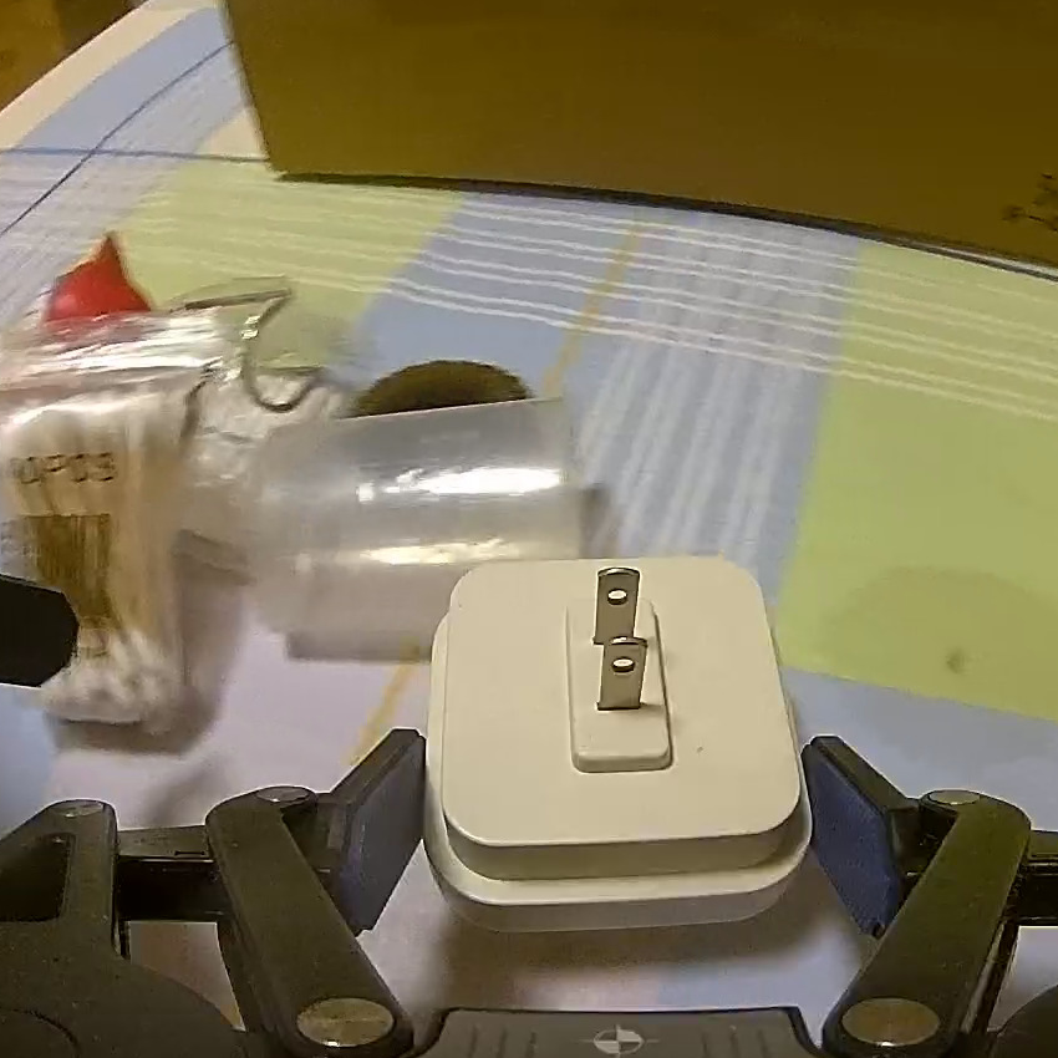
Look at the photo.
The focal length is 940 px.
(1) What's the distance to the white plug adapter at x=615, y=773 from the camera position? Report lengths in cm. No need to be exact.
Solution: 12 cm
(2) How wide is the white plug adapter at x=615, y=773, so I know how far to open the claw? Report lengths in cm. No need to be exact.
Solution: 5 cm
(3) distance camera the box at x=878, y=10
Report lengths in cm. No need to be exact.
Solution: 23 cm
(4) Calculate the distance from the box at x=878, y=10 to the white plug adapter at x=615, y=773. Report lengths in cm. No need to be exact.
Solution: 23 cm
